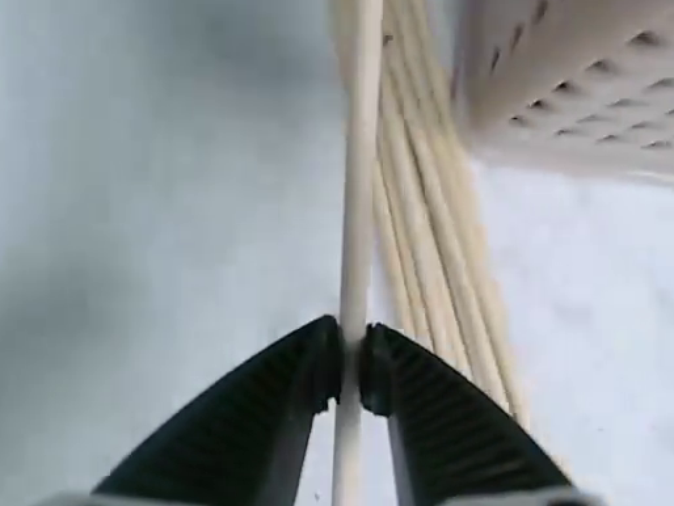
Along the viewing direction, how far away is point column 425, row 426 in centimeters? 9.8
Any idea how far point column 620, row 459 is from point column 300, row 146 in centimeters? 16.1
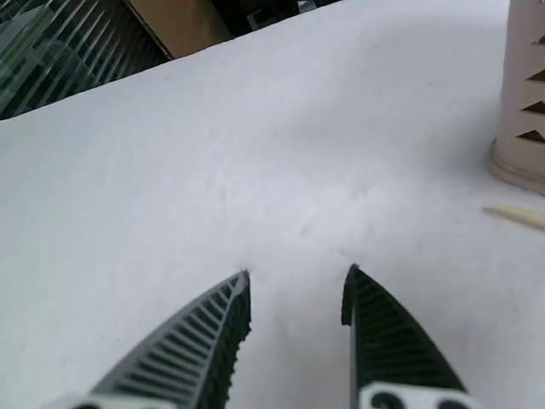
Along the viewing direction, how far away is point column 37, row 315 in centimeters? 27.6
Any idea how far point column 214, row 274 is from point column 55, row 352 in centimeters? 11.8
